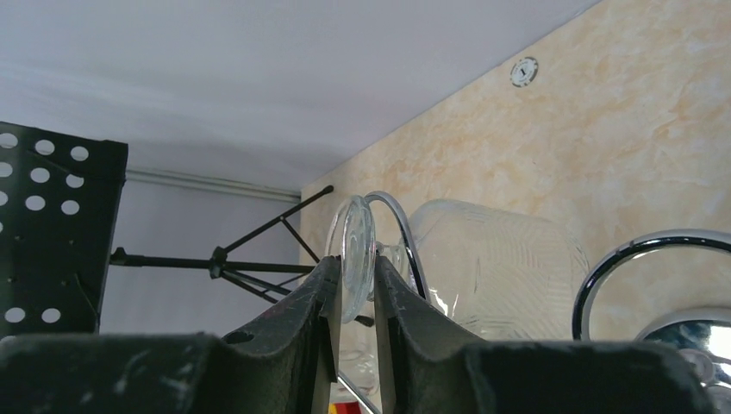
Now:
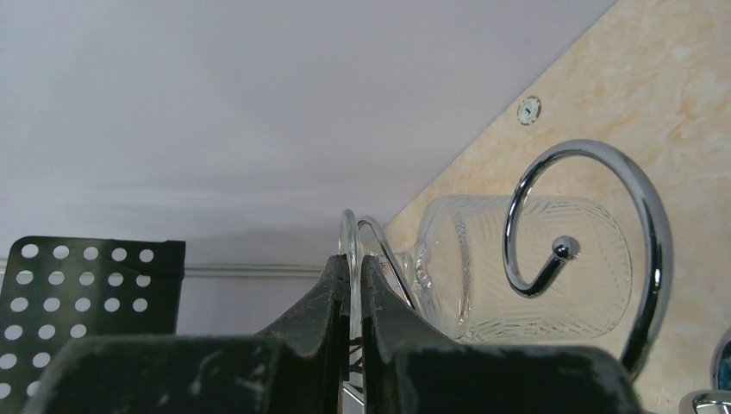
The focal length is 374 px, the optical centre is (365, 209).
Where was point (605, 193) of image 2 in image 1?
[579, 174]
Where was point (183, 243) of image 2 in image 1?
[125, 145]
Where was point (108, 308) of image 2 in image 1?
[30, 206]
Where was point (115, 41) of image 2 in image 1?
out of view
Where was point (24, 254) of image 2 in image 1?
out of view
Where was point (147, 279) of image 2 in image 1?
[80, 180]
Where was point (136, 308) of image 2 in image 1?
[65, 210]
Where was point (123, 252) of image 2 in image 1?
[50, 145]
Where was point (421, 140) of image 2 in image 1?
[405, 79]
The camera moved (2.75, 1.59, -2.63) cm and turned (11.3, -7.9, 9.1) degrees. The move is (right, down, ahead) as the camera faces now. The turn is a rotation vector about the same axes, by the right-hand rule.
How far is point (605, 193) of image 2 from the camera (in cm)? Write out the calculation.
Same point in image 1: (579, 174)
Lens distortion: small
Without the rotation = (579, 174) rotated by (-11.3, 7.9, -9.1) degrees = (648, 207)
Disparity in x = 648 - 605 = 43 px
Pixels from centre = 648 - 365 = 283 px
Depth = (focal length · move right - pixels from centre · move ahead) / disparity = (374 · 2.75 - 283 · (-2.63)) / 43 = (1028.5 - (-744.29)) / 43 = 1772.79 / 43 = 41.2 cm
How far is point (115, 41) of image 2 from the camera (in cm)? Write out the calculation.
Same point in image 1: out of view, so can't triangulate
Depth ≈ 40.7 cm
